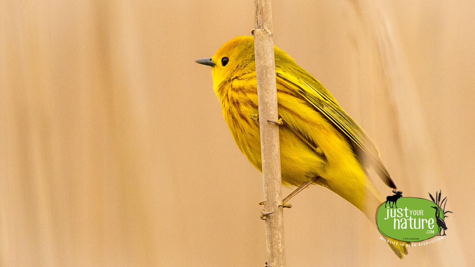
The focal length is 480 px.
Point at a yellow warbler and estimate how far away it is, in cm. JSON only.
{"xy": [300, 127], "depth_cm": 19.4}
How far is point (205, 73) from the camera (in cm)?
21.7
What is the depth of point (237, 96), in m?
0.194
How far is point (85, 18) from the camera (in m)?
0.203
